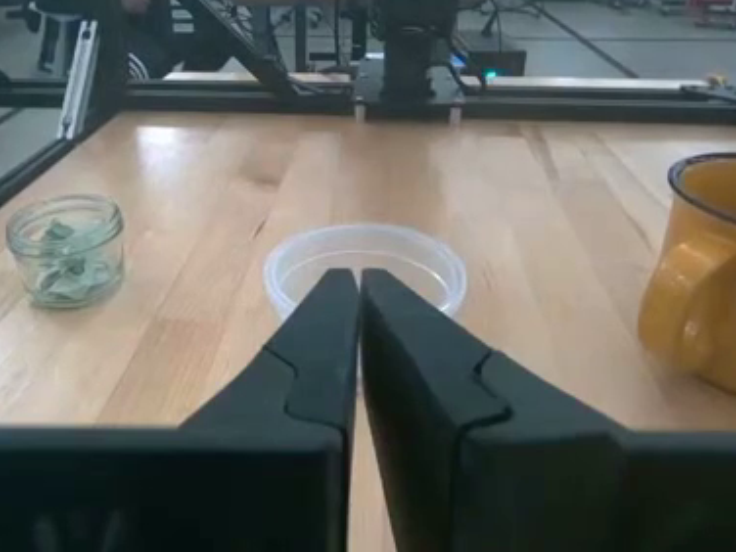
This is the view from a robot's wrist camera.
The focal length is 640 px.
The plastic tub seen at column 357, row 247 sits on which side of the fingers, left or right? Right
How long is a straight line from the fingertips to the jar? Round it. Roughly 0.35 m
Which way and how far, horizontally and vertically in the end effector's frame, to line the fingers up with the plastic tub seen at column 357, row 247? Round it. 0.03 m to the right, 0.10 m down
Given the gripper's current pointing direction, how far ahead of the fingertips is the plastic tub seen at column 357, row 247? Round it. Roughly 0.25 m
